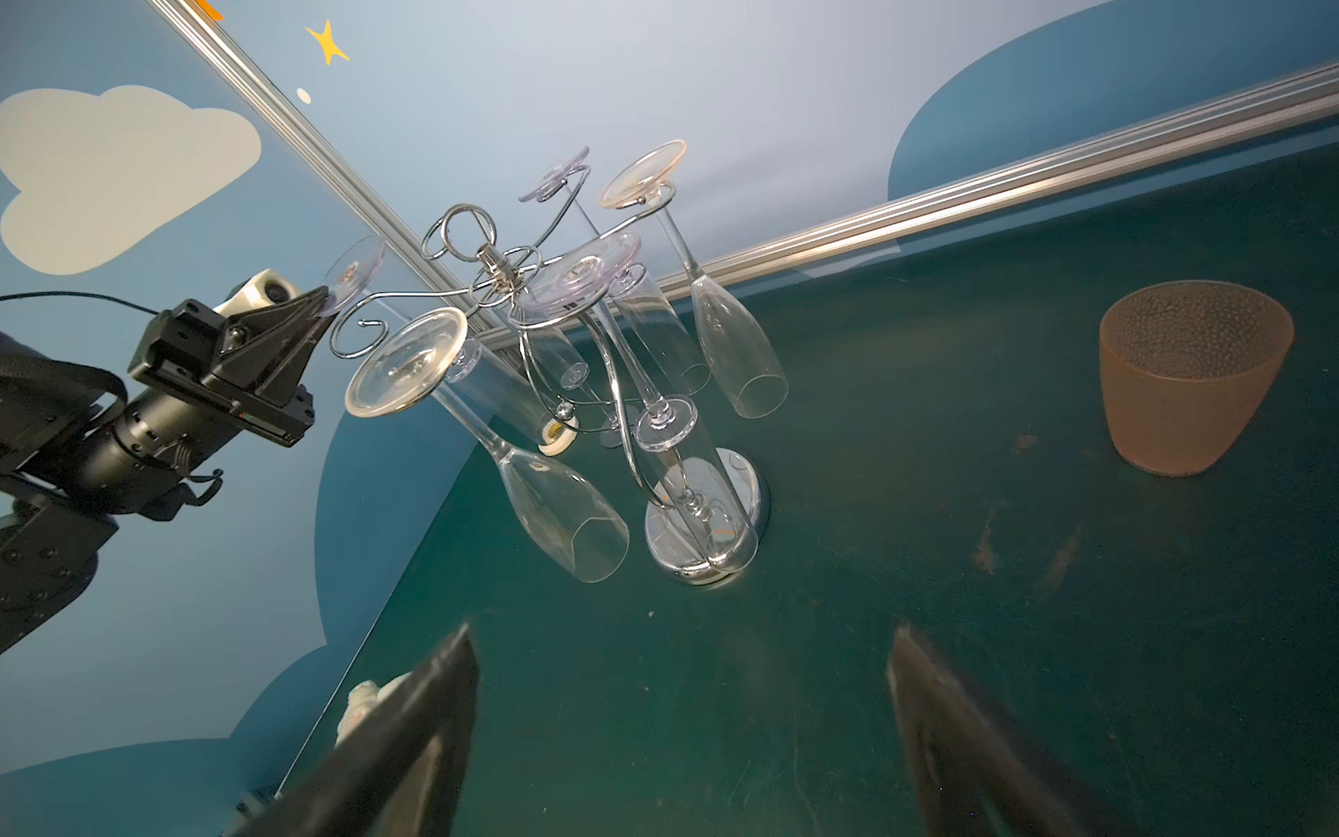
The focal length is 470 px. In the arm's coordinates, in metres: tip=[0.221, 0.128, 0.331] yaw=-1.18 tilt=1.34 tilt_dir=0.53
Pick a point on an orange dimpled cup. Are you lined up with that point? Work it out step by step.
Orange dimpled cup: at (1197, 341)
Where the gripper would land, going straight down: below the picture
Offset right in the picture: about 0.255 m
Offset up in the picture: about 0.199 m
Picture right, in the arm's axes = (cos(yaw), sin(yaw)) = (cos(-1.18), sin(-1.18)) = (0.381, -0.925)
Picture up, in the arm's axes = (-sin(yaw), cos(yaw)) = (0.925, 0.381)
Move = offset right * picture right + offset up * picture up = 0.255 * (0.381, -0.925) + 0.199 * (0.925, 0.381) = (0.281, -0.160) m
Target = tip + move = (0.221, 0.128) + (0.281, -0.160) = (0.502, -0.032) m
Distance to move = sqrt(0.281^2 + (-0.160)^2) = 0.323 m
Lined up (within 0.02 m)? 0.323 >= 0.02, so no
